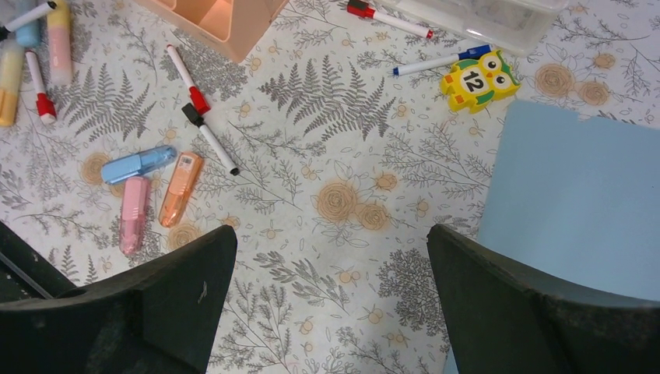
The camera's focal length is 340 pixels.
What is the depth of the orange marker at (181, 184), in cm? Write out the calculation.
True size ≈ 8.5 cm
Opposite edges: (166, 227), (193, 153)
Apparent size = √((193 − 166)² + (227 − 153)²) = 79 px
Distance from the camera = focal length × true size / apparent size = 340 × 8.5 / 79 = 36.6 cm
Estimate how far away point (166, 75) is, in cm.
41.2
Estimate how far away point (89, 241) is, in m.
0.38
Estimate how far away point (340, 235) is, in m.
0.35
